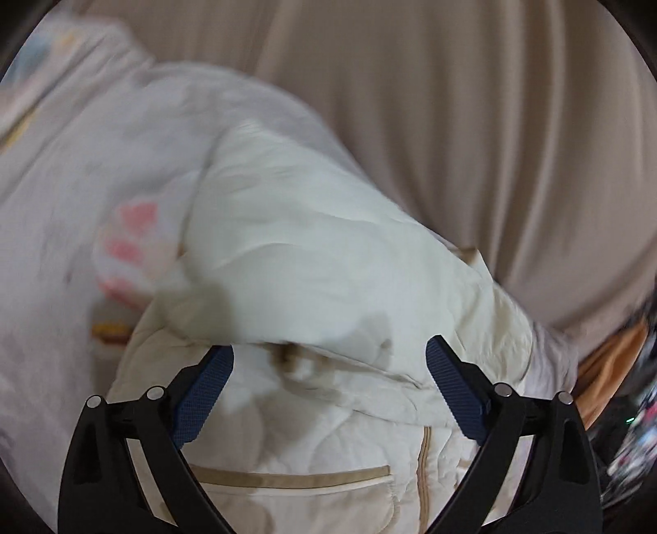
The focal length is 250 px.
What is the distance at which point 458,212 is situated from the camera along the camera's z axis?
0.375 metres

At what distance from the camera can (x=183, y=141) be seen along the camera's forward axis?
20.4 cm

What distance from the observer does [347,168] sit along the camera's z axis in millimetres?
338

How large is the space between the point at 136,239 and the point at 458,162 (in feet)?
1.287

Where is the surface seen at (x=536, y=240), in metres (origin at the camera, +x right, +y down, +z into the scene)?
(0.397, -0.053, 0.360)

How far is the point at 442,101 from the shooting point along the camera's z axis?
0.247m

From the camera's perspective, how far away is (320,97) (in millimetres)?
291

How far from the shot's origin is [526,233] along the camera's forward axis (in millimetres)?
356

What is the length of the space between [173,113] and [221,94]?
0.063m

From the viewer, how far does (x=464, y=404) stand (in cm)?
7.0

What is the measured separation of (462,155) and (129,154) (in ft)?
1.325

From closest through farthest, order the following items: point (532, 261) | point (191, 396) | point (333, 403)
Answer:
point (191, 396)
point (333, 403)
point (532, 261)

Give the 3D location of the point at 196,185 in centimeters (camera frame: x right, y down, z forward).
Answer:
(-12.3, -7.9, 20.7)

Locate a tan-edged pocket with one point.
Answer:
(288, 479)

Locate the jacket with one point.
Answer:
[308,267]

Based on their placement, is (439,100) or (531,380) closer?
(439,100)

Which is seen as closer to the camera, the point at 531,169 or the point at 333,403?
the point at 333,403

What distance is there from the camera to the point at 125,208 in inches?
6.32

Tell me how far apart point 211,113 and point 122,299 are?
211 millimetres
